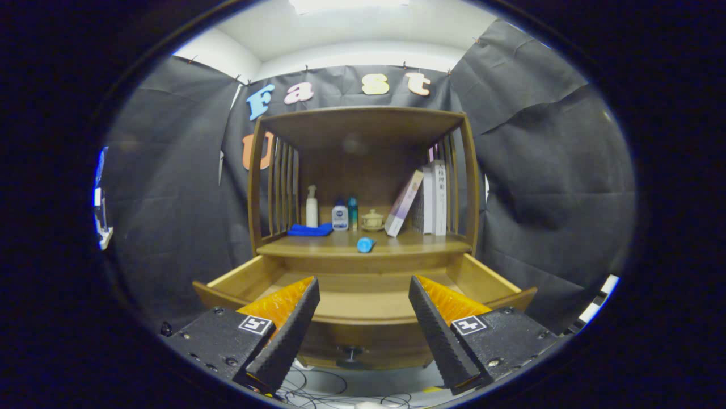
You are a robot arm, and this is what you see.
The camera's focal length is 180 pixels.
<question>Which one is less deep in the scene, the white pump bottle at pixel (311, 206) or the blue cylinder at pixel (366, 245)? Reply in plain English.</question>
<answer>The blue cylinder is nearer.</answer>
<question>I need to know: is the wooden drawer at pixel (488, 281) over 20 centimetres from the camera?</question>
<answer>Yes.</answer>
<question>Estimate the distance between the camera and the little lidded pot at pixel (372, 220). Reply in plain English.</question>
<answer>It's roughly 64.3 centimetres from the lens.</answer>
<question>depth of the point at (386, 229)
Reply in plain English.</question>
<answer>It's about 60.6 centimetres away.</answer>
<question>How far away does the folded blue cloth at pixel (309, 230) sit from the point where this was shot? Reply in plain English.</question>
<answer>Somewhere near 57.3 centimetres.</answer>
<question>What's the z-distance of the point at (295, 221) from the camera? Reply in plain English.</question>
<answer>Roughly 67.2 centimetres.</answer>
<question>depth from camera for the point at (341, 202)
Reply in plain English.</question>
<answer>Around 68.0 centimetres.</answer>
